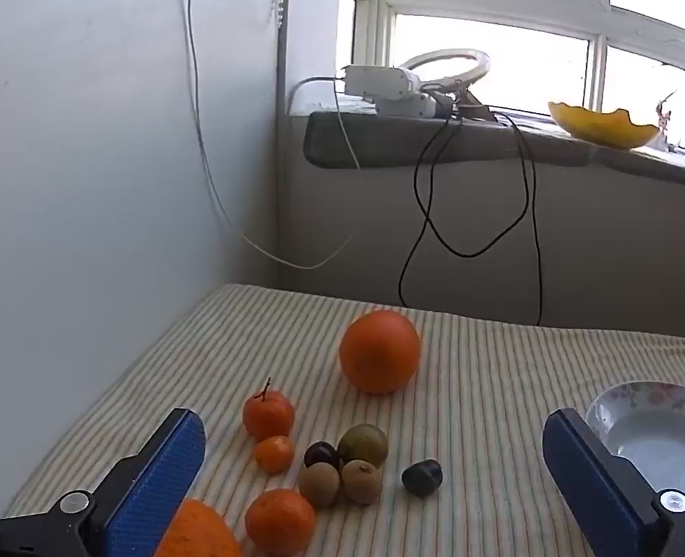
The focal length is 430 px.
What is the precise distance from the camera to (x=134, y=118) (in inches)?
12.64

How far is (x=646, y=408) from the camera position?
0.898ft

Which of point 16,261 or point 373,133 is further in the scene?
point 373,133

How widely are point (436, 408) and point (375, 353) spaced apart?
0.221 feet

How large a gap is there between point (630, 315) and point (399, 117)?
0.48 m

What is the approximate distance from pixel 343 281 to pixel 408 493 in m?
0.45

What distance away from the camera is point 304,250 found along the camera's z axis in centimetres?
67.3

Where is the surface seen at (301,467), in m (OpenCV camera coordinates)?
(-0.029, 0.127, 0.268)

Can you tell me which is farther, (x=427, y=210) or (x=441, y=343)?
(x=427, y=210)

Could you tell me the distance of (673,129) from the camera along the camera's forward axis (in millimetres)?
967

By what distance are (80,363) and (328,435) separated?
207 millimetres

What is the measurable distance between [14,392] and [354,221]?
0.50m

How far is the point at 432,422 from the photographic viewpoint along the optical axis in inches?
12.08

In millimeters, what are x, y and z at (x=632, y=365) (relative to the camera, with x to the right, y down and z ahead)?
(295, 88, 356)

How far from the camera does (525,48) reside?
3.645ft

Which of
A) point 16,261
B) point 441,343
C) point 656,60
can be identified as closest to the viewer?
point 16,261

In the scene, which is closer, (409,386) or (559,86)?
(409,386)

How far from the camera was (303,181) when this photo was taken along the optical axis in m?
0.64

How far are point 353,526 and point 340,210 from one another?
1.563 ft

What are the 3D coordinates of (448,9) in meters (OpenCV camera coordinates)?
(0.307, -0.824, 1.086)

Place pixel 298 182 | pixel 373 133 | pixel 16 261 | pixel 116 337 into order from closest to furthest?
pixel 16 261 < pixel 116 337 < pixel 373 133 < pixel 298 182

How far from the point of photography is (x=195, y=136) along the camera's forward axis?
419mm

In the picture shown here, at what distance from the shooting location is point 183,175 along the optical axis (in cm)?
41.1
